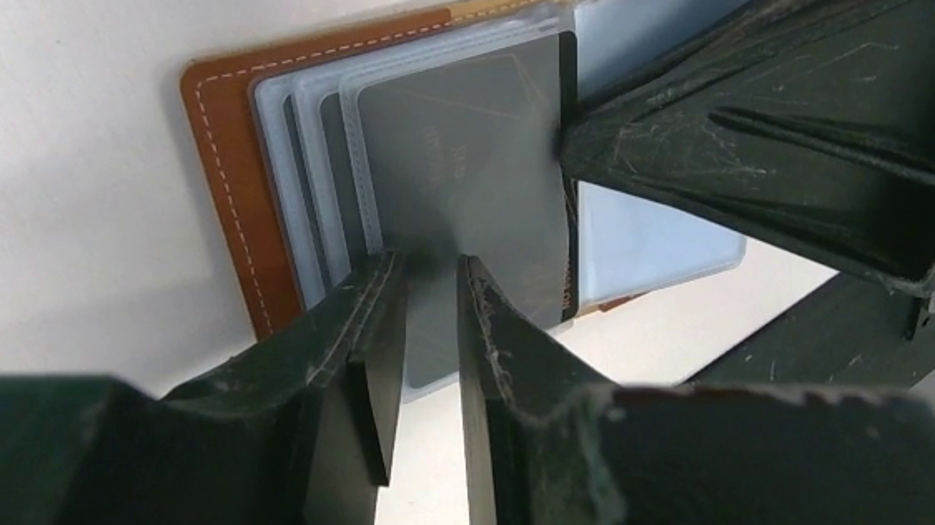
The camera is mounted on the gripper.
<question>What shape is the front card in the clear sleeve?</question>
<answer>Rectangular with rounded corners</answer>
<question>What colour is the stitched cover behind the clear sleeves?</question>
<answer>Brown</answer>
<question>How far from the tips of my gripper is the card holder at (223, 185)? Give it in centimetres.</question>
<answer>4.7</answer>
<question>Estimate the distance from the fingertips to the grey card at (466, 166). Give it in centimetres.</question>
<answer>2.4</answer>
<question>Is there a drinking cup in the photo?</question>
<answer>No</answer>
